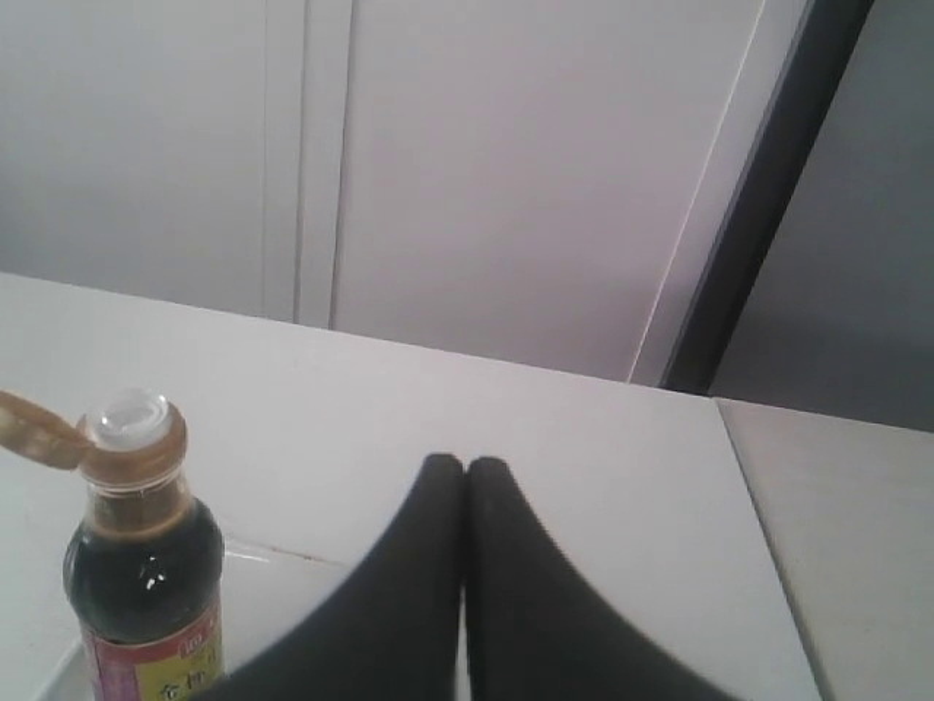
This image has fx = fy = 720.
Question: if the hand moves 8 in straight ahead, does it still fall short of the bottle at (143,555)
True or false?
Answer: False.

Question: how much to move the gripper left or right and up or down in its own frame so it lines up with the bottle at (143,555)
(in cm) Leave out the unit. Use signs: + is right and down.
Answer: [-13.1, 12.5]

